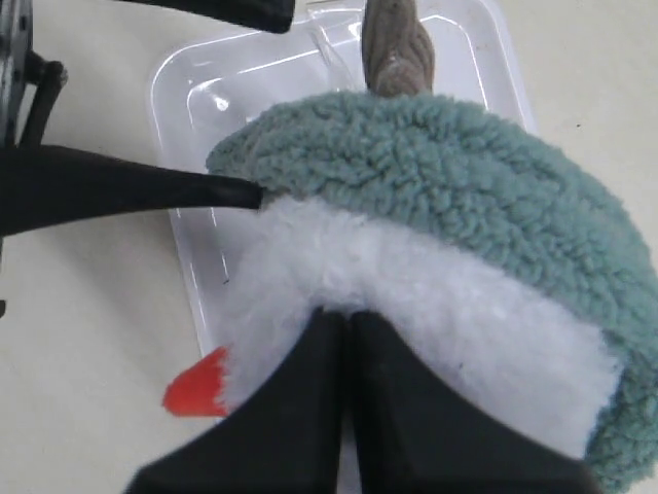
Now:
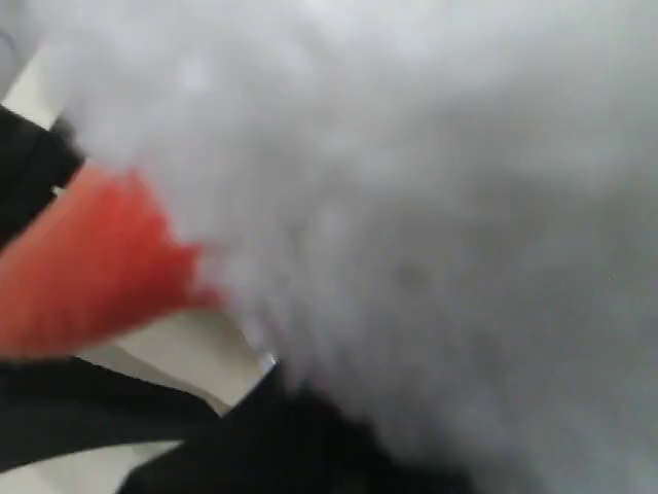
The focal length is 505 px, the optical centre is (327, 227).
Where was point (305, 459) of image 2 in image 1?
on the gripper
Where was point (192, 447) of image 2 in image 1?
on the gripper
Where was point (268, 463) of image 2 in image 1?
on the gripper
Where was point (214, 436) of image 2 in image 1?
on the gripper
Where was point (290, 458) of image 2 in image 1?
on the gripper
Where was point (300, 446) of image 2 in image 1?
on the gripper
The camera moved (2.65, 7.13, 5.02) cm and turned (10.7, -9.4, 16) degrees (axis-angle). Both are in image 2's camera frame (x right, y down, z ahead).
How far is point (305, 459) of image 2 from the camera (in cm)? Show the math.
In image 1: it moves with the camera, so can't triangulate
Depth ~ 5.8 cm
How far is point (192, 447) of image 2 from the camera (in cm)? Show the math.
In image 1: it moves with the camera, so can't triangulate
Depth ~ 6.3 cm
